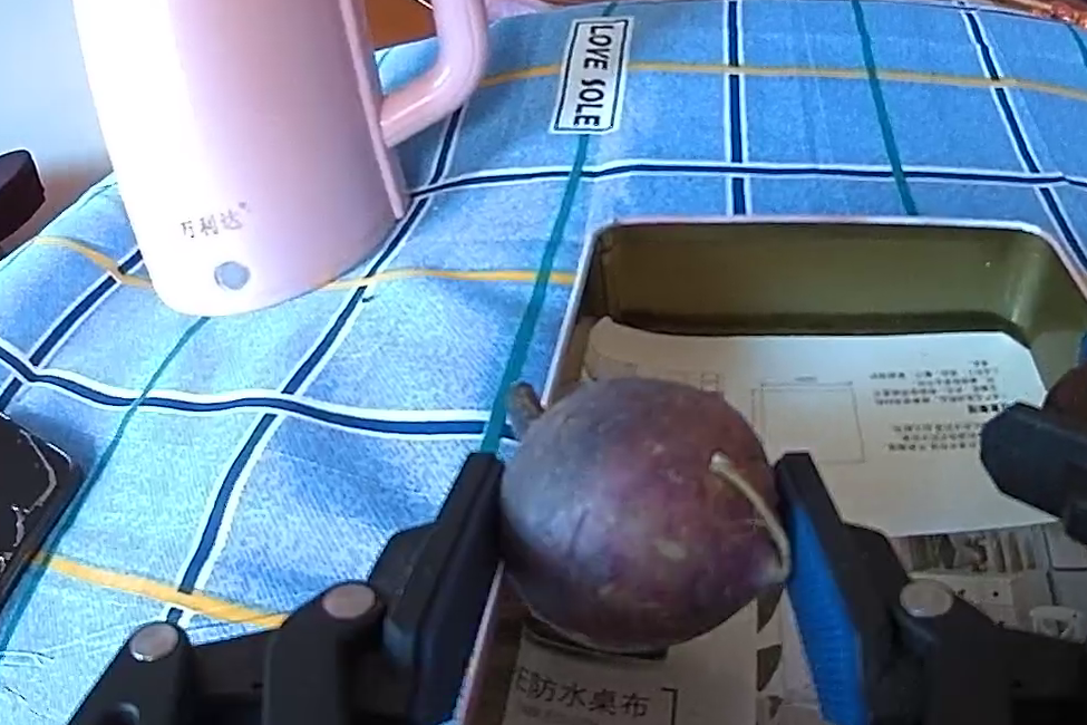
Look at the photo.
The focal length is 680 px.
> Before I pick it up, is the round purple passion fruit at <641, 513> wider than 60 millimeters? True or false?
false
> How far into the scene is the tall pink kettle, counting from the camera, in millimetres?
234 millimeters or so.
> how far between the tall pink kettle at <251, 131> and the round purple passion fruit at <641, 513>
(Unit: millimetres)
I'd say 230 millimeters.
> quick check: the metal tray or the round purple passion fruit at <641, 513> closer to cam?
That would be the round purple passion fruit.
